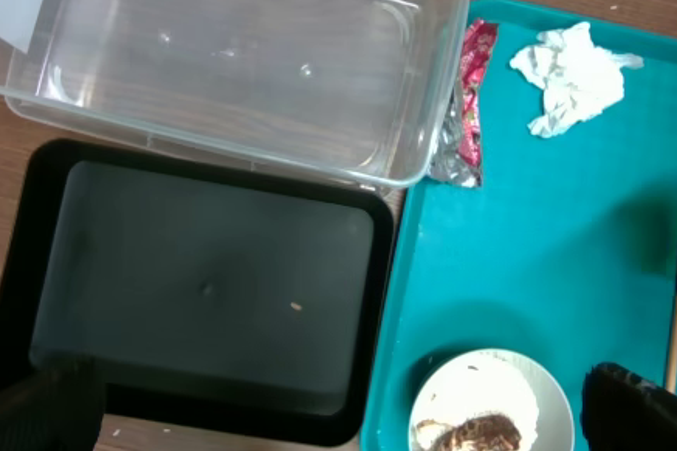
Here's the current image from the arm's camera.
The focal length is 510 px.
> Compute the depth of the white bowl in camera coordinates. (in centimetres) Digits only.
39.1
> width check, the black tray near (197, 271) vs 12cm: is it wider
Yes
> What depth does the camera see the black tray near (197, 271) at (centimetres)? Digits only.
39.6
